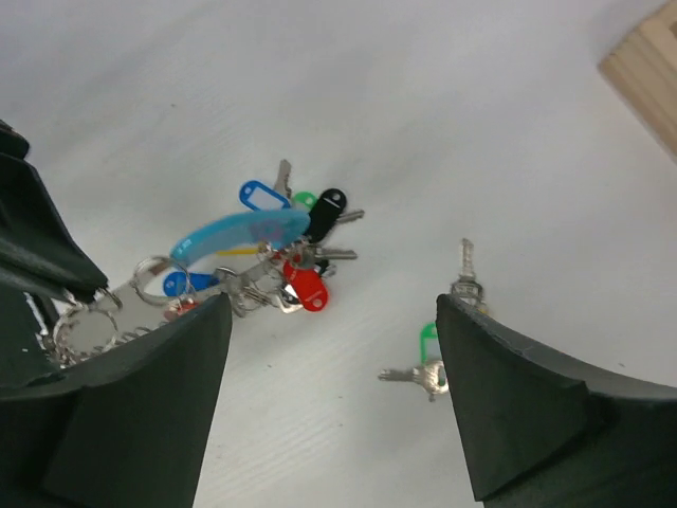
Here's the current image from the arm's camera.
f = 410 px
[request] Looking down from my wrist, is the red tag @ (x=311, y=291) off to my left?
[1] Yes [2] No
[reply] 1
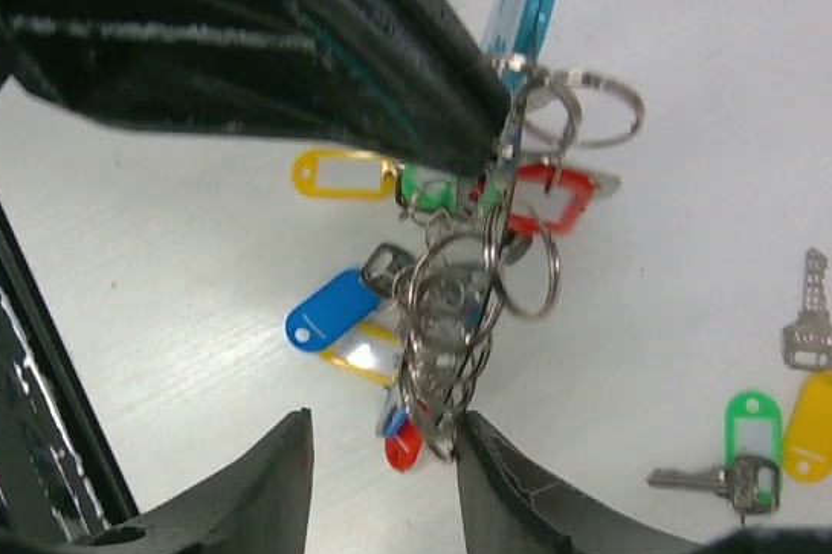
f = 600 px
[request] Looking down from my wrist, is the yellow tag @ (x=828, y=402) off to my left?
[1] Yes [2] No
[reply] 2
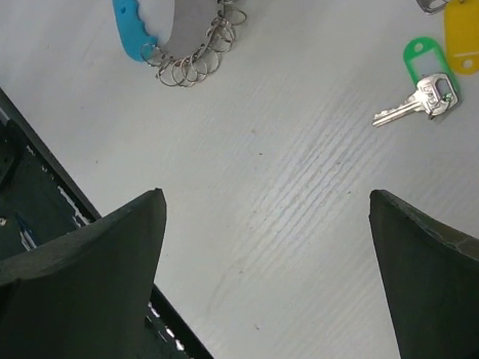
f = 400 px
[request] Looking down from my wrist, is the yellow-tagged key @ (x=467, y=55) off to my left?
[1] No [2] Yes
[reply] 1
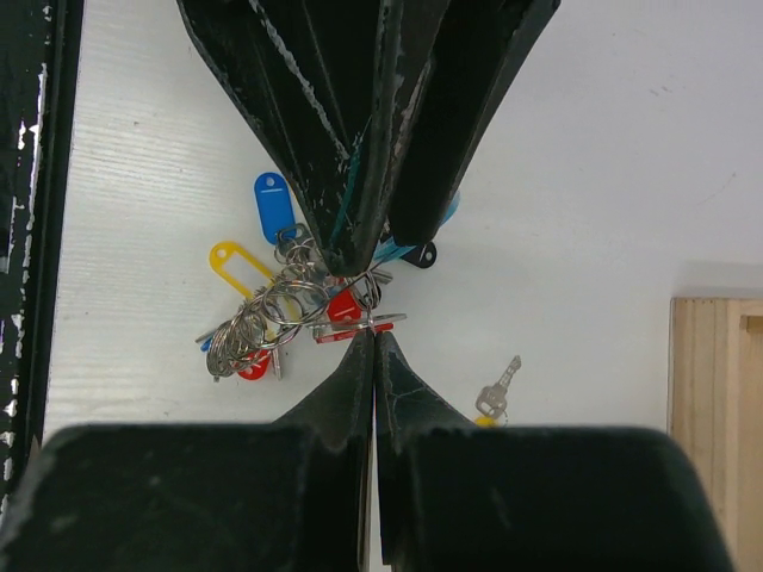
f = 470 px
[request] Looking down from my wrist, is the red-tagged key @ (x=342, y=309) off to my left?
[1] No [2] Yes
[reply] 2
